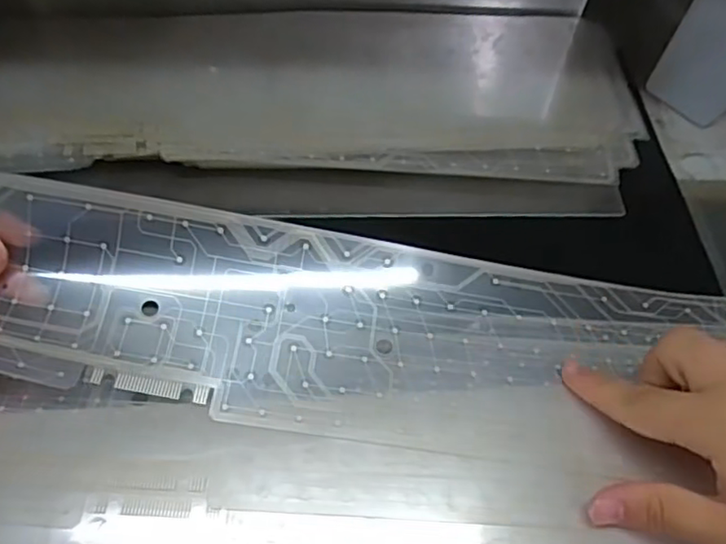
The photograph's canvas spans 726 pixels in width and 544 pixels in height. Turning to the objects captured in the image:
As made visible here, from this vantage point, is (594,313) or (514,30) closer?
(594,313)

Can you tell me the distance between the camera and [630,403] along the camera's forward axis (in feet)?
0.942

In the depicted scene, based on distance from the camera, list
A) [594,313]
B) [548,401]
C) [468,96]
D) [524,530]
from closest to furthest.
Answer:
[524,530] < [548,401] < [594,313] < [468,96]

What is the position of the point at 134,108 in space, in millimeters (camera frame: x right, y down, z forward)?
(-149, -106, 405)

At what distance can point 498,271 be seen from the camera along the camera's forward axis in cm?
35.1

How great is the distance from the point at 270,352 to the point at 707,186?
305 millimetres

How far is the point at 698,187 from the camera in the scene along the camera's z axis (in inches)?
16.51

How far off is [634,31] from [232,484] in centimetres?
46.1

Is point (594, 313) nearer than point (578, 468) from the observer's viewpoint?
No

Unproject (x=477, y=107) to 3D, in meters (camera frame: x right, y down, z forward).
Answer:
(0.074, -0.105, 0.414)

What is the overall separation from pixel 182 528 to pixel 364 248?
169 mm

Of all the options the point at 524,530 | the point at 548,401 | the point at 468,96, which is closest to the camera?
the point at 524,530

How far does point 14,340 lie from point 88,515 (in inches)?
3.73

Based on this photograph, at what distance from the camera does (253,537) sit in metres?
0.267

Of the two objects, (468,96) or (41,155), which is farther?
(468,96)

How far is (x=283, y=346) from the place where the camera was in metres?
0.319

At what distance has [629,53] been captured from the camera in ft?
1.644

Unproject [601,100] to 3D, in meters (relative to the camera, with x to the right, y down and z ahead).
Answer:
(0.155, -0.111, 0.422)

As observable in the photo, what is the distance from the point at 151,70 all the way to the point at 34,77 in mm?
78

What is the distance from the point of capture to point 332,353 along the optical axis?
1.050ft

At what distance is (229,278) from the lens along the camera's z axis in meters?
0.331

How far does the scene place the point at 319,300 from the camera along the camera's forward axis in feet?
1.088

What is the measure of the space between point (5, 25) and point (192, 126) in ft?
0.623
